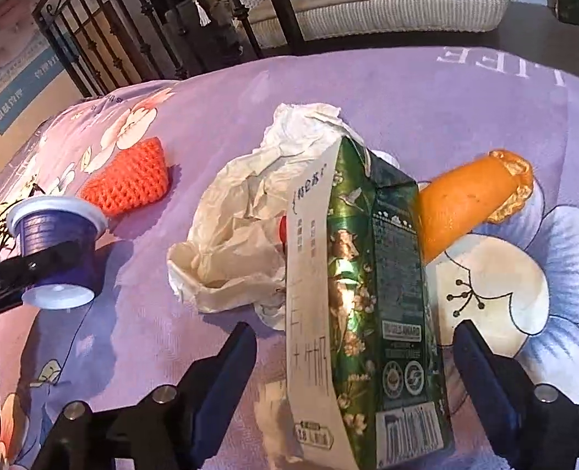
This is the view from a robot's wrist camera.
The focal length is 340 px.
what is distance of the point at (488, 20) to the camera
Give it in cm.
79.5

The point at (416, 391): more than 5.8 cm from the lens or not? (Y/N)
Y

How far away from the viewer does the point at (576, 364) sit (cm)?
9.2

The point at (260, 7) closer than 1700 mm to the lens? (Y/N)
Y

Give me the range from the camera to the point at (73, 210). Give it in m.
0.207

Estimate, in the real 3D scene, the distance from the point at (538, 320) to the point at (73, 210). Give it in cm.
28.1

